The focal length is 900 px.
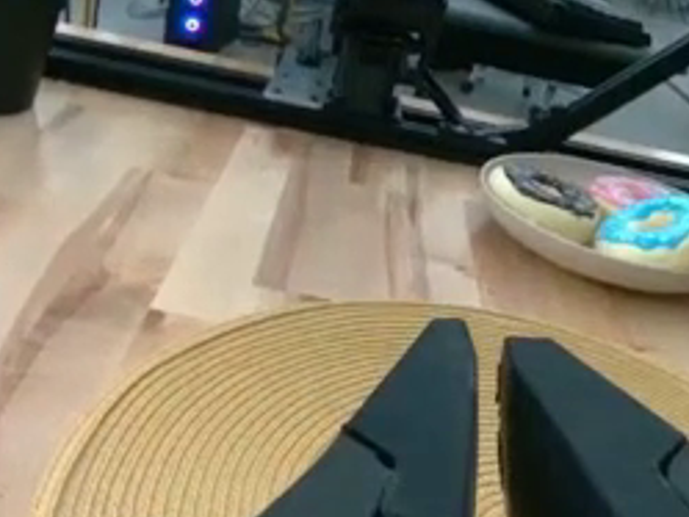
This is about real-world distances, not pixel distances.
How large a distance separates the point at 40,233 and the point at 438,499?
0.36 metres

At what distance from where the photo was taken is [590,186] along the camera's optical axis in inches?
21.26

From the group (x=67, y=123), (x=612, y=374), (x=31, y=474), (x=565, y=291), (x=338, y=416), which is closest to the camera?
(x=31, y=474)

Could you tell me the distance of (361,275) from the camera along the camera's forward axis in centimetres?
40.8

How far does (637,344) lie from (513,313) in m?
0.06

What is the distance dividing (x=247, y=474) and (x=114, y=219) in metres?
0.16

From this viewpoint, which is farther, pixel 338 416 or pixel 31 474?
pixel 338 416

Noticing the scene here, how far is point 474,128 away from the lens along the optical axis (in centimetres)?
60.0

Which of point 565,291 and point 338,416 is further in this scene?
point 565,291

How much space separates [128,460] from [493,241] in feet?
0.79

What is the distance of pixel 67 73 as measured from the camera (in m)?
0.57

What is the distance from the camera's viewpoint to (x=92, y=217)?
412 mm

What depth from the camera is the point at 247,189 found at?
46.0 cm

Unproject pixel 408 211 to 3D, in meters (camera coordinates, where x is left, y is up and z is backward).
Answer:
(-0.034, 0.025, -0.473)

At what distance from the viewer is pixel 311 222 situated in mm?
442

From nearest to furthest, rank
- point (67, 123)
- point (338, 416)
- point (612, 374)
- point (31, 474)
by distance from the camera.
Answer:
1. point (31, 474)
2. point (338, 416)
3. point (612, 374)
4. point (67, 123)

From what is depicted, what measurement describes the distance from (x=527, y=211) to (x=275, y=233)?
14.4 cm

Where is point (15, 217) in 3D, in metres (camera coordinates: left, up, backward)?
(0.143, 0.019, -0.402)

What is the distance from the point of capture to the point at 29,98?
517 millimetres

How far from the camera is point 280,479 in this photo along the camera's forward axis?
11.56 inches

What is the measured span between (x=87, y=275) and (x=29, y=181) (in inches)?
3.32

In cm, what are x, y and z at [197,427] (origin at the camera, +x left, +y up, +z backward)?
(4.8, -5.6, -30.7)

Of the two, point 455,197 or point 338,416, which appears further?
point 455,197
